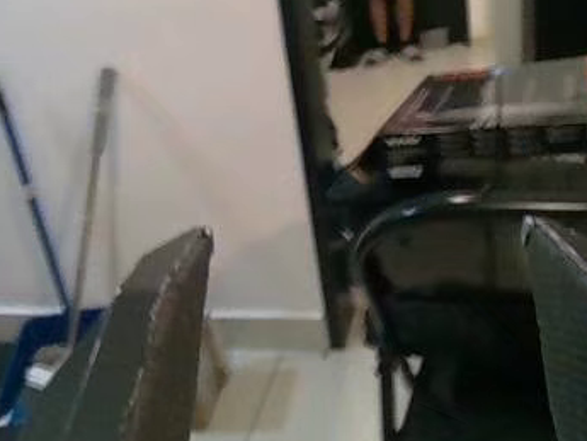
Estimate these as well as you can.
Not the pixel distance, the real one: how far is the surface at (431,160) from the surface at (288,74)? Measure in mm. 535 mm
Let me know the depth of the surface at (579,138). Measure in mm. 687 mm
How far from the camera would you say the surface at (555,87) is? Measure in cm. 79.1 cm
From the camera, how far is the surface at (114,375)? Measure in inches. 3.0 in
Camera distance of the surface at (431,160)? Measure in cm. 74.8 cm
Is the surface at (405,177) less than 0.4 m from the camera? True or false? false
